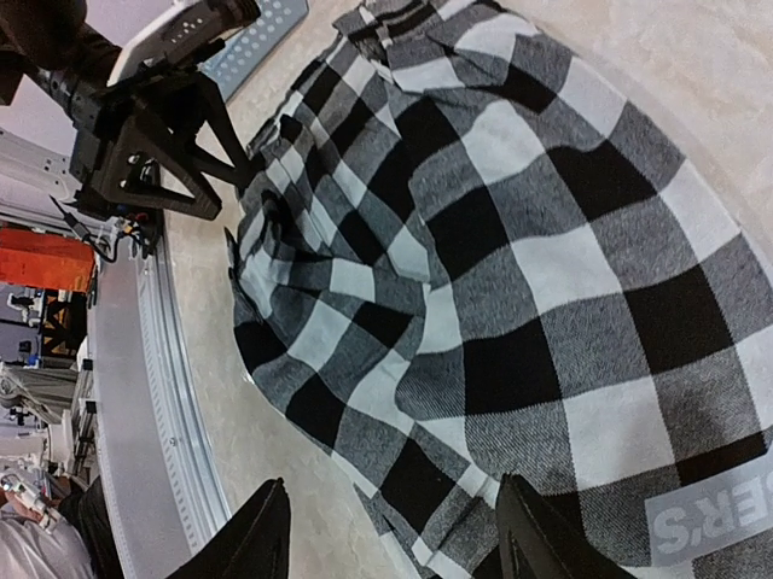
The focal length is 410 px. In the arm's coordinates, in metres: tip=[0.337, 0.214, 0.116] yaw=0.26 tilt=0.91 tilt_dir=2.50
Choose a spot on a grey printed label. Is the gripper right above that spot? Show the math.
Grey printed label: at (704, 518)
Where the gripper would land: (502, 456)
Offset right in the image ≈ 0.077 m
Offset up in the image ≈ -0.029 m
Image right, in the arm's axes = (cos(yaw), sin(yaw)) = (cos(0.26), sin(0.26)) = (0.966, 0.257)
Image up, in the arm's axes = (-sin(yaw), cos(yaw)) = (-0.257, 0.966)
Move = offset right · image right + offset up · image up = 0.077 · (0.966, 0.257) + (-0.029) · (-0.257, 0.966) = (0.082, -0.008) m
Goal = tip + move = (0.337, 0.214) + (0.082, -0.008) = (0.419, 0.206) m
Distance to move = √(0.082² + (-0.008)²) = 0.082 m
Lined up (within 0.02 m)? 0.082 ≥ 0.02, so no
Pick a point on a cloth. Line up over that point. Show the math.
Cloth: at (492, 280)
Where the gripper would land: (502, 456)
Offset right in the image ≈ -0.010 m
Offset up in the image ≈ 0.075 m
Image right, in the arm's axes = (cos(yaw), sin(yaw)) = (cos(0.26), sin(0.26)) = (0.966, 0.257)
Image up, in the arm's axes = (-sin(yaw), cos(yaw)) = (-0.257, 0.966)
Move = offset right · image right + offset up · image up = -0.010 · (0.966, 0.257) + 0.075 · (-0.257, 0.966) = (-0.029, 0.070) m
Goal = tip + move = (0.337, 0.214) + (-0.029, 0.070) = (0.308, 0.284) m
Distance to move = √((-0.029)² + 0.070²) = 0.076 m
Lined up already (within 0.02 m)? 0.076 ≥ 0.02, so no
